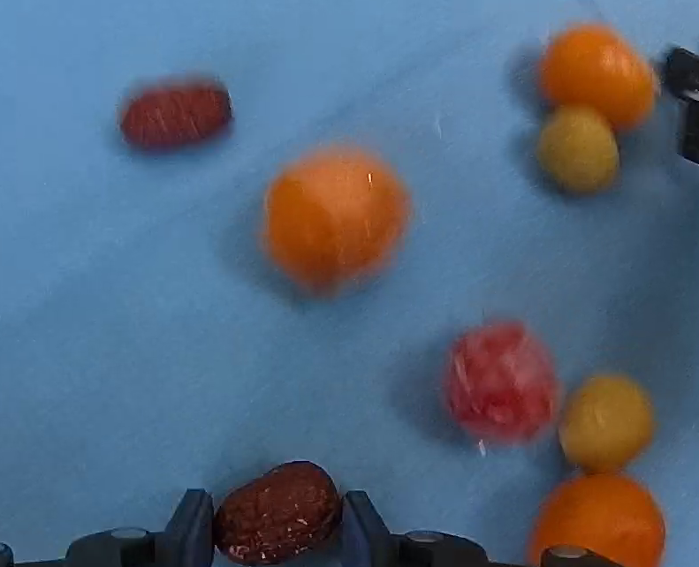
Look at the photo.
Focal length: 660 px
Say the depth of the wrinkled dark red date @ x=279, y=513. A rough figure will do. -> Somewhere near 13 centimetres.
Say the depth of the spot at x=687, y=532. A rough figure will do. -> Somewhere near 16 centimetres.
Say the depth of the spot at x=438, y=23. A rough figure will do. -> Somewhere near 21 centimetres.
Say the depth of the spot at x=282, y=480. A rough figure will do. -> Somewhere near 14 centimetres.
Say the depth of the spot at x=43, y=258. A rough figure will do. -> Somewhere near 17 centimetres.
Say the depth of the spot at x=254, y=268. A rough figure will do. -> Somewhere near 18 centimetres.
